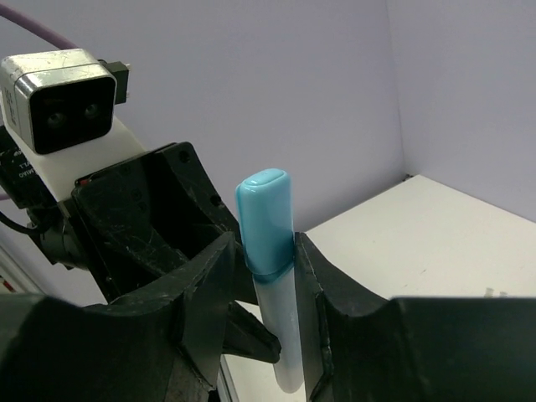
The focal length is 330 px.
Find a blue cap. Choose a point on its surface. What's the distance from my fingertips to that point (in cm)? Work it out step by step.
Where the fingertips would meet: pixel (262, 241), depth ≈ 14.9 cm
Blue cap: pixel (263, 194), depth ≈ 12.7 cm
Forward = object depth - fingertip depth = 12.7 - 14.9 = -2.2 cm
Right of the fingertips ≈ 0.1 cm
Down from the fingertips ≈ -2.1 cm
Straight-line distance = √(forward² + right² + down²) = √((-2.2)² + 0.1² + (-2.1)²) = 3.0 cm
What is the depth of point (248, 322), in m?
0.15
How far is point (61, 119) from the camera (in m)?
0.16
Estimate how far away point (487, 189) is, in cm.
76.9
